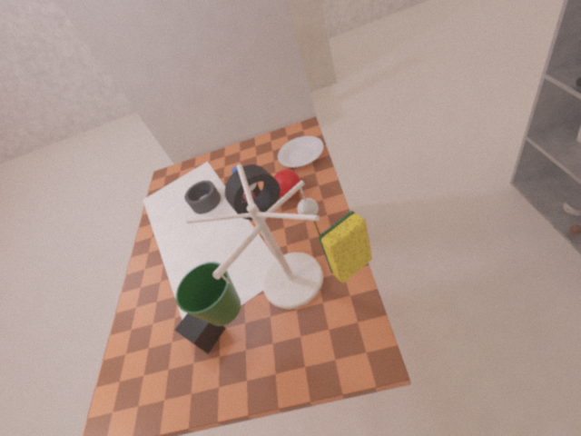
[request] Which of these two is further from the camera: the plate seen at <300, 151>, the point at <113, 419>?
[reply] The plate seen at <300, 151>.
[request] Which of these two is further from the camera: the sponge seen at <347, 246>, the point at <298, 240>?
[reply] The point at <298, 240>.
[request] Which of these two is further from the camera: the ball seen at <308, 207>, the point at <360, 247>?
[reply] The ball seen at <308, 207>.
